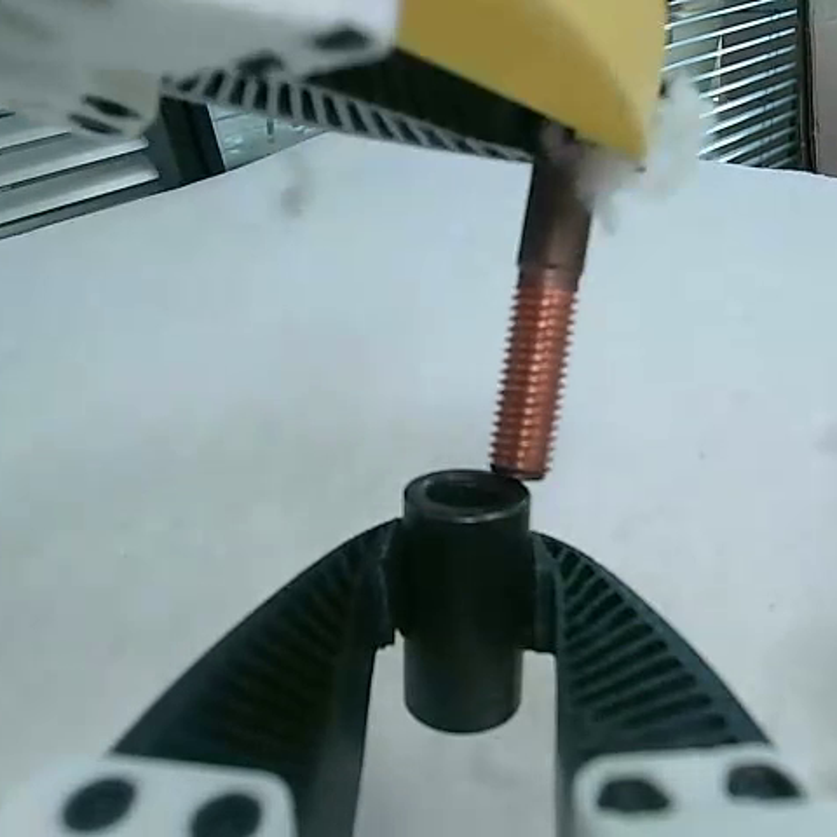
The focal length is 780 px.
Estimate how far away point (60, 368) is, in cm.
34.1
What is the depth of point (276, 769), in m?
0.079
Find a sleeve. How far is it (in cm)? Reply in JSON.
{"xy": [464, 609], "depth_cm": 11.4}
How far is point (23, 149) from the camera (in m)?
0.560
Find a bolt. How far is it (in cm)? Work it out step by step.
Pixel: (537, 375)
Opposite edges: (515, 476), (566, 170)
Apparent size = √((566 − 515)² + (476 − 170)²) = 310 px
Actual size ≈ 4.5 cm
Depth = focal length × actual size / apparent size = 780 × 4.5 / 310 = 11.3 cm
